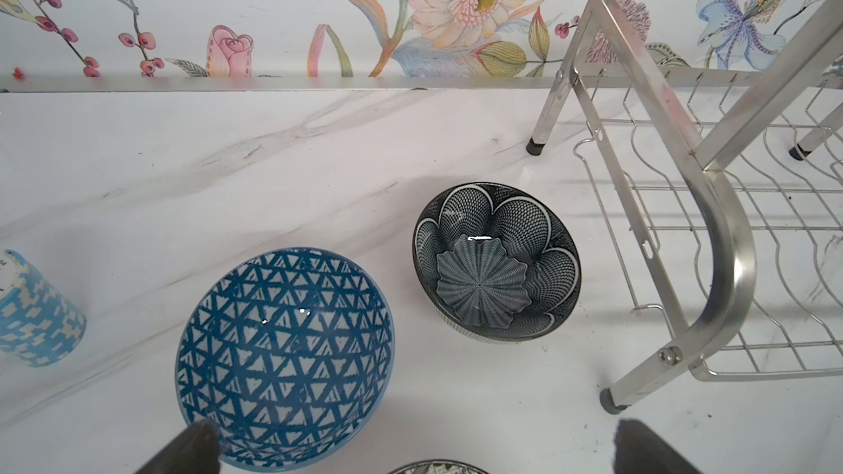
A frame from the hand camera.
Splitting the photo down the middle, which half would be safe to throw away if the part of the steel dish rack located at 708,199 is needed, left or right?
left

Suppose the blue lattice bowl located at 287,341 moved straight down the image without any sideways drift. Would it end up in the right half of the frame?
no

